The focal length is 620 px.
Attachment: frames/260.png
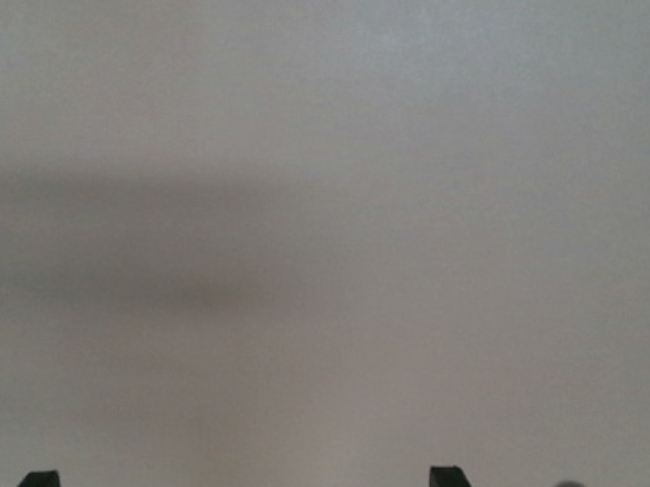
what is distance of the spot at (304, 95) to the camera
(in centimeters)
56.2 centimeters.
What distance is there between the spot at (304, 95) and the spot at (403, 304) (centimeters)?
21.9 centimeters.
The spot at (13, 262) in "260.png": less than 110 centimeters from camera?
Yep.
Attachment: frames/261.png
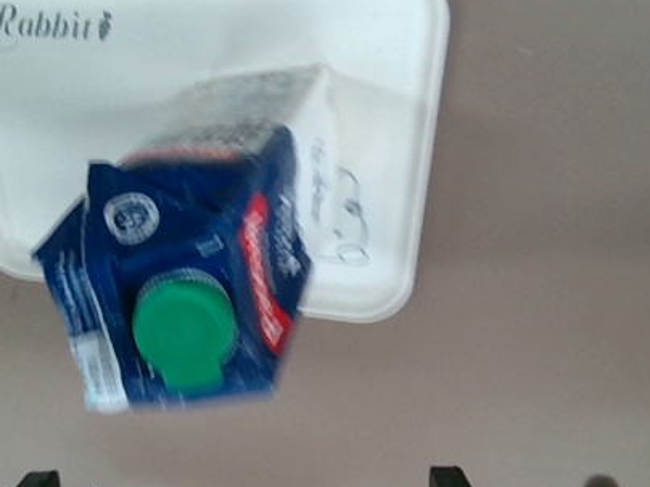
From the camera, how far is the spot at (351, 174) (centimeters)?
37.7 centimeters.
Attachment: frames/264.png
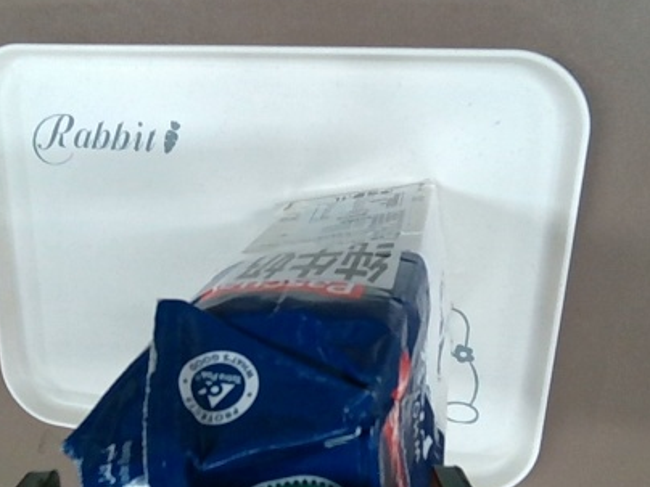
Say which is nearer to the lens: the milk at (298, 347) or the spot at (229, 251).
The milk at (298, 347).
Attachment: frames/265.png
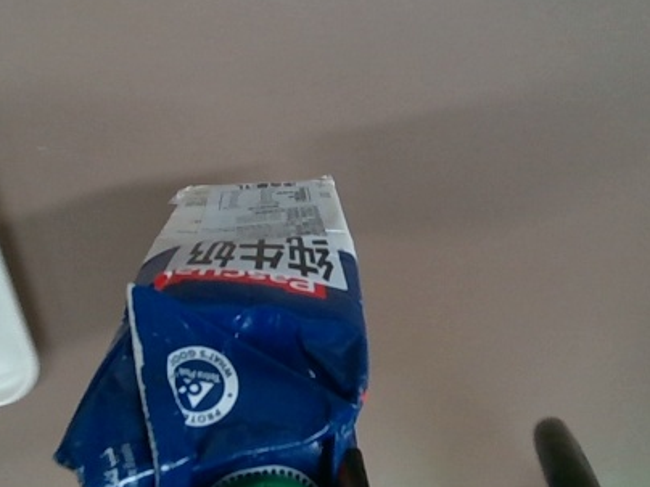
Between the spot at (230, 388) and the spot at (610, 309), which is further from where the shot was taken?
The spot at (610, 309).
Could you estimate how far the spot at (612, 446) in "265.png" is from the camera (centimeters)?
59.9 centimeters.
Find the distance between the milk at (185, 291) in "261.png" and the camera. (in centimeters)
19.2 centimeters.
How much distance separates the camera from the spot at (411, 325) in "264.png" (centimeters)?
16.0 centimeters.
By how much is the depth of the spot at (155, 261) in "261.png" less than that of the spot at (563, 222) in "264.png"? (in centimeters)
9.2 centimeters.
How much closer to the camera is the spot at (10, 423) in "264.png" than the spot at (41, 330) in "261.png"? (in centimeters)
8.6 centimeters.
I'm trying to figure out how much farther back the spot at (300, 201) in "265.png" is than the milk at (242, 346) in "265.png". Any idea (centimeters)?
9.8 centimeters.
